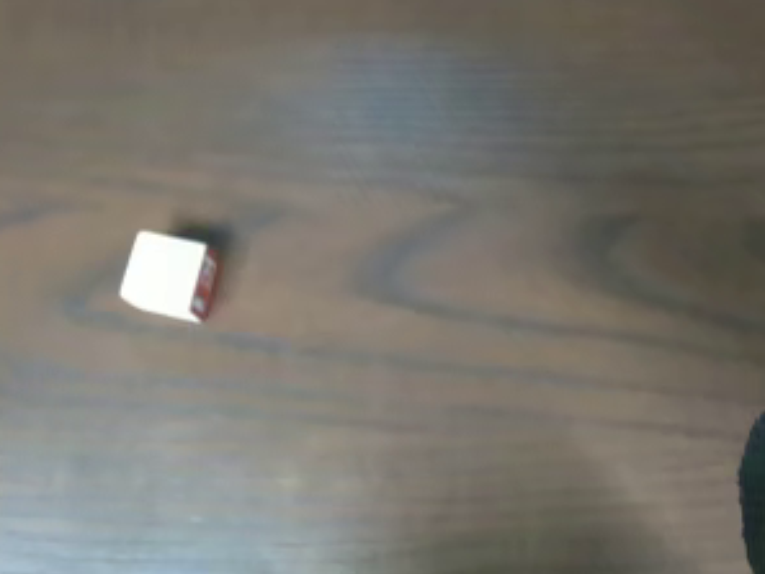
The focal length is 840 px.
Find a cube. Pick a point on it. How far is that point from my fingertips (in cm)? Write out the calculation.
Where the fingertips would meet: at (323, 481), depth ≈ 9.5 cm
Cube: at (168, 284), depth ≈ 35.2 cm
Ahead = object depth − fingertip depth = 35.2 − 9.5 = 25.7 cm
Right of the fingertips ≈ -6.5 cm
Down from the fingertips ≈ 1.2 cm
Distance = √(ahead² + right² + down²) = √(25.7² + (-6.5)² + 1.2²) = 26.5 cm
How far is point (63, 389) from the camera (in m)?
0.370
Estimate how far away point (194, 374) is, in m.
0.367
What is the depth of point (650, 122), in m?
0.388
